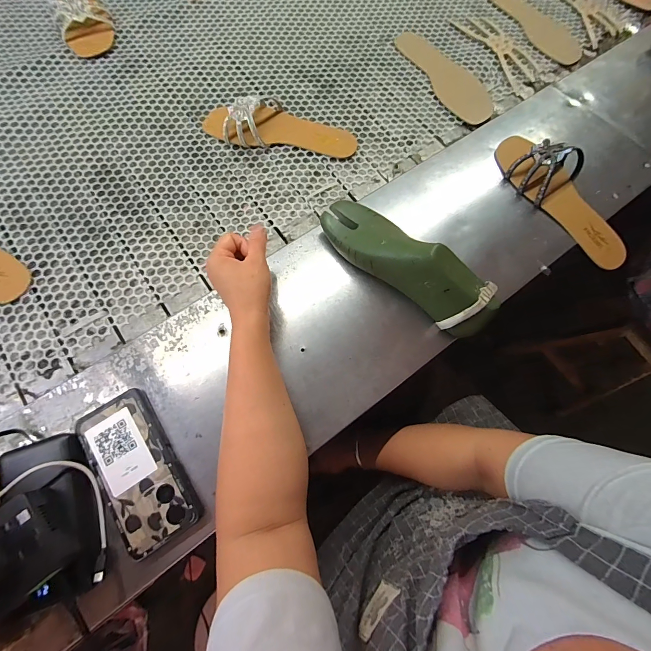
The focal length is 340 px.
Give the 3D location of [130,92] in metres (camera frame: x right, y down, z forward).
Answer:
(-0.338, -0.403, 0.586)

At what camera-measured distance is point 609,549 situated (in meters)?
0.214

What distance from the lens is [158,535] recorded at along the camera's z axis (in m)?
0.343

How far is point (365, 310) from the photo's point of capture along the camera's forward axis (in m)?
0.439

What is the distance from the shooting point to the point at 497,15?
0.692 metres

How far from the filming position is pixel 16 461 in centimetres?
34.7

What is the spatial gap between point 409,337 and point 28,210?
588 mm

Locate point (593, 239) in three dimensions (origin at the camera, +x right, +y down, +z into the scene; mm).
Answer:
(393, -126, 495)

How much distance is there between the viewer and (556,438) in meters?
0.329

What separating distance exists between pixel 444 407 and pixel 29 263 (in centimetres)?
63.7

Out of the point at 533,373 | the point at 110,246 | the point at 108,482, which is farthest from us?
the point at 533,373

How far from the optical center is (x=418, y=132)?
0.586m

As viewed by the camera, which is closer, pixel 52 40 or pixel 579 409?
pixel 52 40

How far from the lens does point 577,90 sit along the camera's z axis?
59.7cm

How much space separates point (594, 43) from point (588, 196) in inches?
16.40

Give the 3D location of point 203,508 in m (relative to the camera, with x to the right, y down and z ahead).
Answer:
(-0.130, 0.195, 0.360)

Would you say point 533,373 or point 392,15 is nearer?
point 392,15

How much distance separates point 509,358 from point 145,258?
1.186 meters

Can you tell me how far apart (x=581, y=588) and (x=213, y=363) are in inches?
14.88

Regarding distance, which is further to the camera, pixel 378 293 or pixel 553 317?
pixel 553 317

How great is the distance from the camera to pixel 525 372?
117.9 cm

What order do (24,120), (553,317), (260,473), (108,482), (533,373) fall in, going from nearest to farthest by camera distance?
(260,473), (108,482), (24,120), (553,317), (533,373)

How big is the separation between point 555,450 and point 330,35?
2.595 feet
